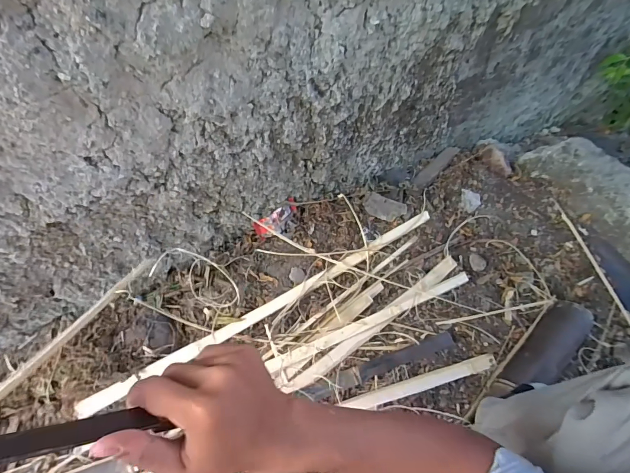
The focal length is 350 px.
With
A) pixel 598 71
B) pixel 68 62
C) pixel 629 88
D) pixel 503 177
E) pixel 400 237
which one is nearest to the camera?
pixel 68 62

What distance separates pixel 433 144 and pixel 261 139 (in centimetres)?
57.8

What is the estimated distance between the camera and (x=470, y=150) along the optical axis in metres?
1.07

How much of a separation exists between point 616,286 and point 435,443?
2.771 feet

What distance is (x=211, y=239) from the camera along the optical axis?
86.1 centimetres

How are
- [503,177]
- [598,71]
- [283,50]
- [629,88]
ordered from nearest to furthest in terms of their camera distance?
1. [283,50]
2. [503,177]
3. [598,71]
4. [629,88]

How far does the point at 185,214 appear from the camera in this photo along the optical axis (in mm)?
762

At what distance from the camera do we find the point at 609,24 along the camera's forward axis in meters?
1.09

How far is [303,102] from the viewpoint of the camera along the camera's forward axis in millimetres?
691

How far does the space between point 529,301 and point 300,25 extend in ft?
2.60

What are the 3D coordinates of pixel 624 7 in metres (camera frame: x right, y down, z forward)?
(0.966, -0.713, 1.079)

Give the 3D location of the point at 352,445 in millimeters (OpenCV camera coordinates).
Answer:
(31, 175, 298)

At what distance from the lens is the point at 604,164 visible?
1.02m

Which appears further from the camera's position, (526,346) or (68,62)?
(526,346)

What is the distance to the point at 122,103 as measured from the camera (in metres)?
0.54

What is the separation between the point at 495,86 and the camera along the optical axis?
101.8cm

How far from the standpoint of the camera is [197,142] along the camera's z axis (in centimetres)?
65.1

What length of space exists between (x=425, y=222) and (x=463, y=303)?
0.22 metres

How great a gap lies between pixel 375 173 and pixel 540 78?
0.65 meters

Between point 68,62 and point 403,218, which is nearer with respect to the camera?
point 68,62

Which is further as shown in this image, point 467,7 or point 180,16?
point 467,7

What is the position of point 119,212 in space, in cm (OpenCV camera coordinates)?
(-37.2, -4.5, 68.2)

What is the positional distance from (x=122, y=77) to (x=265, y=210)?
0.43 meters
